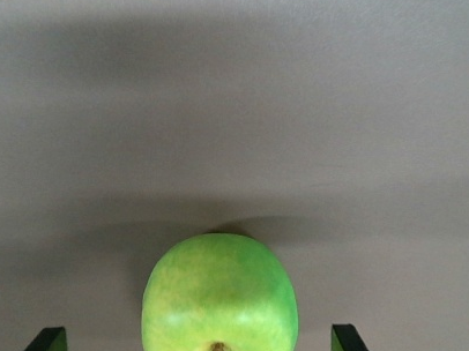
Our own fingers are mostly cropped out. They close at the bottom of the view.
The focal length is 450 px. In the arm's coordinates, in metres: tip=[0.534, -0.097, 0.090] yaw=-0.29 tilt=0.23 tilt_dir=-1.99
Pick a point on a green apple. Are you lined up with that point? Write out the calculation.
Green apple: at (220, 311)
Spot straight below the gripper: (211, 235)
Error right in the image ≈ 0.006 m
Error up in the image ≈ -0.020 m
Image right, in the arm's axes = (cos(yaw), sin(yaw)) = (cos(-0.29), sin(-0.29)) = (0.958, -0.286)
Image up, in the arm's axes = (-sin(yaw), cos(yaw)) = (0.286, 0.958)
Move = error right * image right + error up * image up = 0.006 * (0.958, -0.286) + (-0.020) * (0.286, 0.958) = (0.000, -0.021) m
New position = tip + move = (0.534, -0.097) + (0.000, -0.021) = (0.534, -0.118) m
Length of the move = sqrt(0.000^2 + (-0.021)^2) = 0.021 m
Lined up (within 0.02 m)? 0.021 >= 0.02, so no
